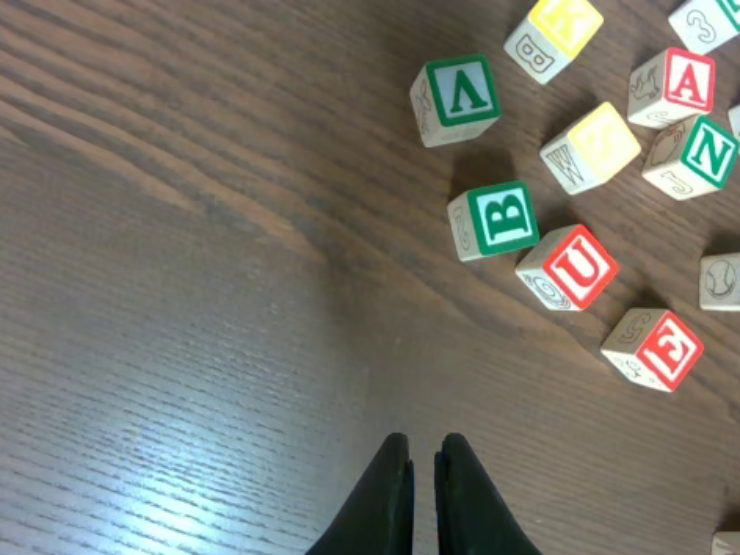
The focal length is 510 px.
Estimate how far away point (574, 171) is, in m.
0.25
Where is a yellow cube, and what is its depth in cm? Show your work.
Pixel: (594, 148)
Edges: (573, 126), (610, 176)
Size in the image = √((610 − 573)² + (176 − 126)²) = 62 px
Physical size ≈ 3.0 cm
Depth = focal length × physical size / size in the image = 510 × 3.0 / 62 = 24.7 cm
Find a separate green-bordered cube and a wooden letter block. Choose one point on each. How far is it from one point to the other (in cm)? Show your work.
Separate green-bordered cube: at (494, 224), depth ≈ 22.9 cm
Wooden letter block: at (455, 101), depth ≈ 22.7 cm
Gap in the image plane ≈ 5.8 cm
Depth gap = 22.9 − 22.7 = 0.2 cm
Total distance = √(gap in the image plane² + depth gap²) = √(5.8² + 0.2²) = 5.8 cm
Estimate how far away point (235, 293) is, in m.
0.23
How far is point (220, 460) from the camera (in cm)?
22.6
